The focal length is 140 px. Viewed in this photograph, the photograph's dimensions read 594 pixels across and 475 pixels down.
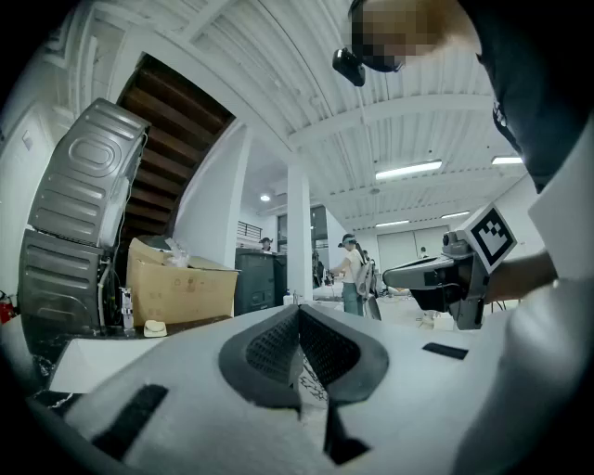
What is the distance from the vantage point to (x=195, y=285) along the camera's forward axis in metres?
0.564

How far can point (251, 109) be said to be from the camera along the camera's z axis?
3.618 ft

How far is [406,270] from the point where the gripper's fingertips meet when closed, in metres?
0.145

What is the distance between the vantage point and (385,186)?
2772 mm

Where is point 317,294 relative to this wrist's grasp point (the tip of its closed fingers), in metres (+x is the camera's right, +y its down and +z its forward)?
(0.287, 0.760, 1.724)

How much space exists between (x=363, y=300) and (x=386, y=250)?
138.68 inches

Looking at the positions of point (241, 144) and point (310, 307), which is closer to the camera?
point (310, 307)

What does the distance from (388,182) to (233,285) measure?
11.426 feet

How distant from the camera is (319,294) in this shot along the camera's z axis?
1.823m

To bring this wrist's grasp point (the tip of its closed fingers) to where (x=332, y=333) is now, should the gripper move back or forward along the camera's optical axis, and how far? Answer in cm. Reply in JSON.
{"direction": "back", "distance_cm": 4.2}

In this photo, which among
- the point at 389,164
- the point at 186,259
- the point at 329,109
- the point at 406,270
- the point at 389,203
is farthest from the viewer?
the point at 389,203

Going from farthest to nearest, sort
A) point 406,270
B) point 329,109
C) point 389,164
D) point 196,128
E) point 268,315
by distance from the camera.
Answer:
point 389,164, point 329,109, point 196,128, point 406,270, point 268,315

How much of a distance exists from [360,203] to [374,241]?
163.3cm

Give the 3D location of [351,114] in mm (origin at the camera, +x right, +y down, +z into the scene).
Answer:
(655, -1454, 1294)

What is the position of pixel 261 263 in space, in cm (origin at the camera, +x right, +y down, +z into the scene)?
(-37.2, 29.7, 143.5)

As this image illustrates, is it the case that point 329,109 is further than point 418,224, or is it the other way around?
point 418,224

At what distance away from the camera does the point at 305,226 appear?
5.654 feet

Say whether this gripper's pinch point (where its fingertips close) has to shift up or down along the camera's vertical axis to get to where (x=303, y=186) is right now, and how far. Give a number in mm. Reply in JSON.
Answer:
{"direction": "up", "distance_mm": 731}

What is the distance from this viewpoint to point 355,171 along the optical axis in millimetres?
2471

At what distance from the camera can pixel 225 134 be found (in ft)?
5.329

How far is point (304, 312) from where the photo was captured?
3.74 inches

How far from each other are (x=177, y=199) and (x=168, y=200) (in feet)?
0.464

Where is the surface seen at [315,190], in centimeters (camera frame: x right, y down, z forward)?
(39.3, -95.8, 285.9)

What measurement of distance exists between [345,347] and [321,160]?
2633mm

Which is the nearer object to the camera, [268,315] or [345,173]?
[268,315]

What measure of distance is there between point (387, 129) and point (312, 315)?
2.454m

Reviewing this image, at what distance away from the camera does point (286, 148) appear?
1.678m
